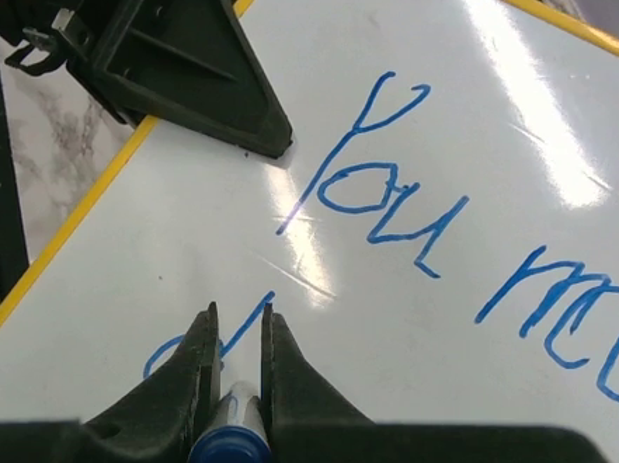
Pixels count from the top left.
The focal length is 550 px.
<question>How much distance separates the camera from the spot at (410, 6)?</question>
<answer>23.7 cm</answer>
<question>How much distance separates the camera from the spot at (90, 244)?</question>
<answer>22.2 cm</answer>
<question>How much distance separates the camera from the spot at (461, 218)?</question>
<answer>21.3 cm</answer>
